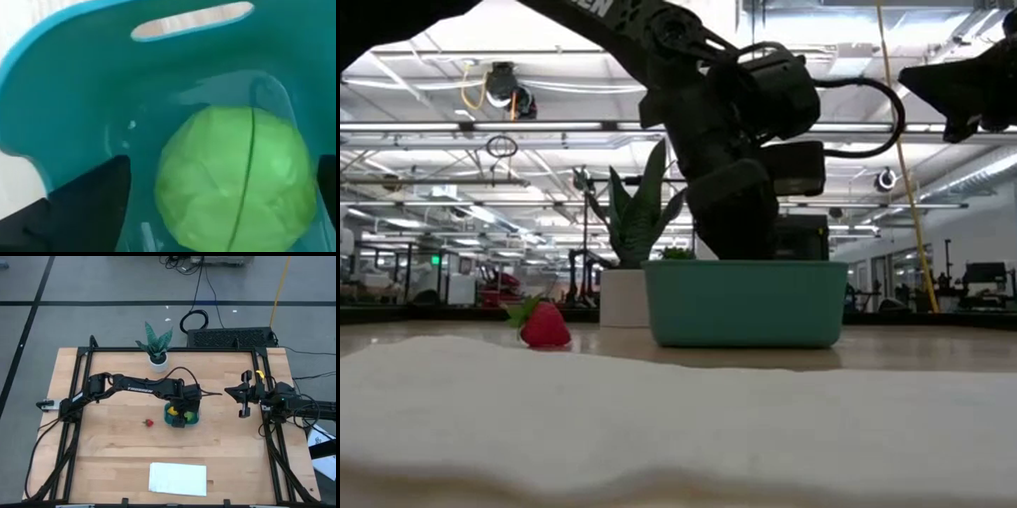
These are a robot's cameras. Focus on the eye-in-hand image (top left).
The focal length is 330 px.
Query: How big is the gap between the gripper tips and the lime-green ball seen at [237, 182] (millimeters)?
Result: 24 millimeters
